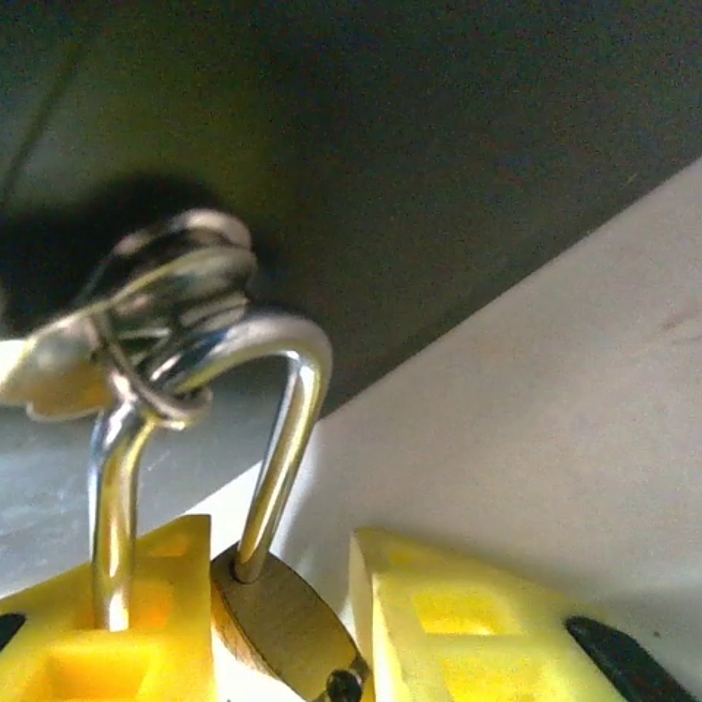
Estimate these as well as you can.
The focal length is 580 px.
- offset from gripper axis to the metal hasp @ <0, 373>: 3.0 cm left / 4.4 cm up
